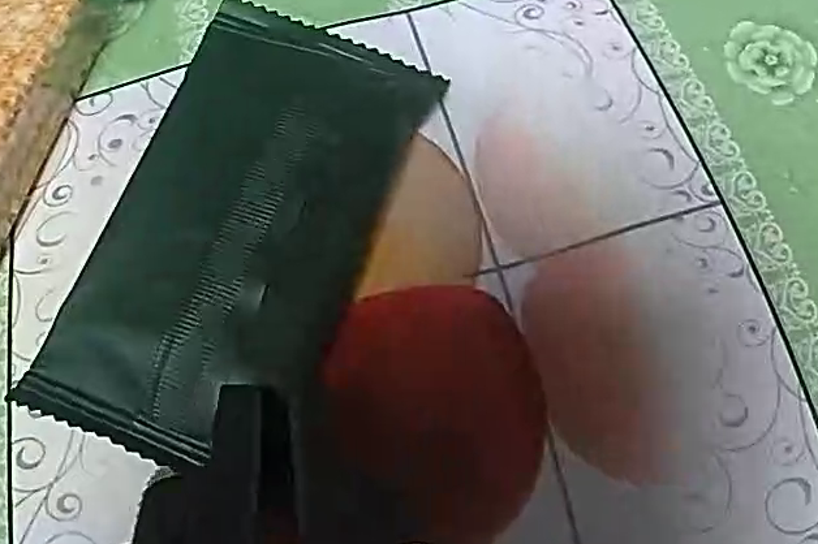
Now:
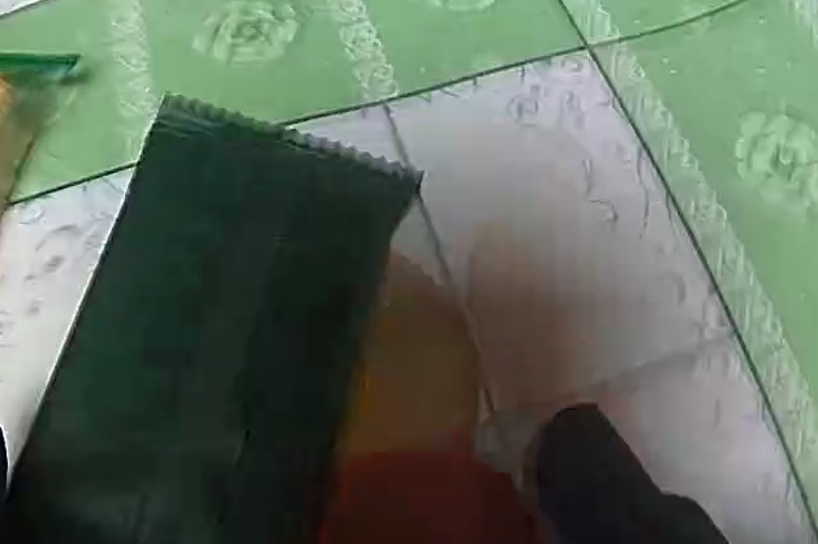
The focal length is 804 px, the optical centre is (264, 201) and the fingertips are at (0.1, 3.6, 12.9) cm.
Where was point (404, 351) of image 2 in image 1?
[417, 209]
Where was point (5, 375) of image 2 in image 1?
[65, 236]
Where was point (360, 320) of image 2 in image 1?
[377, 186]
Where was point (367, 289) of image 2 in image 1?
[385, 160]
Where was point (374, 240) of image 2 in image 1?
[392, 119]
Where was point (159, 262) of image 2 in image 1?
[202, 126]
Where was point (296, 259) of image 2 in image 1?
[320, 122]
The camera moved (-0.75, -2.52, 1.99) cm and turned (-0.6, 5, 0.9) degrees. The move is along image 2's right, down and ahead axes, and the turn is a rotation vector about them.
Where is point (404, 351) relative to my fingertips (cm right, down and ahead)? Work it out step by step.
Match in image 1: (417, 209)
Lens distortion: small
Without the rotation = (417, 209) rotated by (0.6, -5, -0.9) degrees = (345, 199)
Parallax in y = 199 - 351 = -152 px
Pixels from centre = 199 - 201 = -2 px
Depth = (focal length × move down - pixels from centre × move ahead) / parallax = (804 × (-2.52) - (-2) × 1.99) / (-152) = (-2026.08 - (-3.98)) / (-152) = -2022.1 / (-152) = 13.3 cm
Right of the camera = (x - centre x) × depth / focal length = (404 - 264) × 13.3 / 804 = 2.3 cm
Down from the camera = (y - centre y) × depth / focal length = (351 - 201) × 13.3 / 804 = 2.5 cm
From the fingertips = (right, down, depth) - fingertips = (2.3, 2.5, 13.3) - (0.1, 3.6, 12.9) = (2.2, -1.1, 0.4) cm
Would closing now pinch that exact spot? maybe
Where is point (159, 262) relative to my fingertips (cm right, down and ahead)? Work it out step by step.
Match in image 1: (202, 126)
Lens distortion: small
Without the rotation = (202, 126) rotated by (0.6, -5, -0.9) degrees = (129, 118)
Parallax in y = 118 - 262 = -144 px
Pixels from centre = 118 - 201 = -83 px
Depth = (focal length × move down - pixels from centre × move ahead) / parallax = (804 × (-2.52) - (-83) × 1.99) / (-144) = (-2026.08 - (-165.17)) / (-144) = -1860.91 / (-144) = 12.9 cm
Right of the camera = (x - centre x) × depth / focal length = (159 - 264) × 12.9 / 804 = -1.7 cm
Down from the camera = (y - centre y) × depth / focal length = (262 - 201) × 12.9 / 804 = 1.0 cm
From the fingertips = (right, down, depth) - fingertips = (-1.7, 1.0, 12.9) - (0.1, 3.6, 12.9) = (-1.8, -2.6, 0.0) cm
Would closing now pinch that exact spot? no
